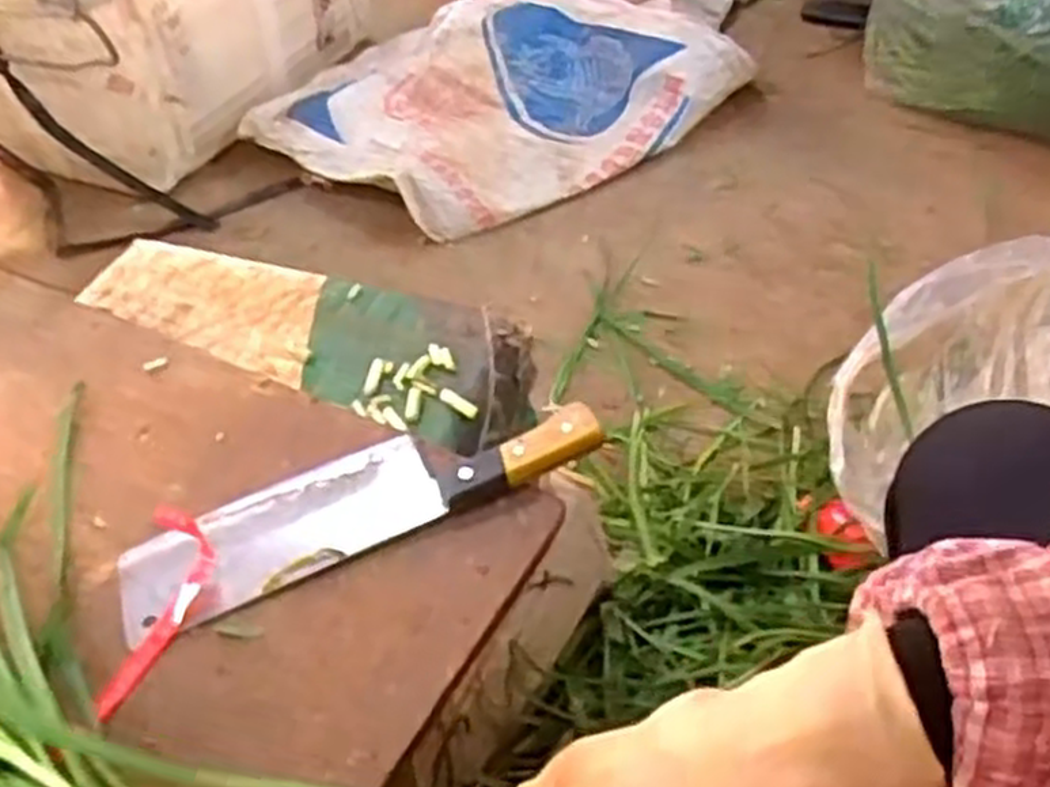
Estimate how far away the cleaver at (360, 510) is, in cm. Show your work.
Edge pixels: (122, 605), (583, 403)
Real span ≈ 28.4 cm
Span in the image = √((583 - 122)² + (605 - 403)²) = 503 px
Focal length ≈ 1030 px
Depth = focal length × real span / span in the image = 1030 × 28.4 / 503 = 58.2 cm
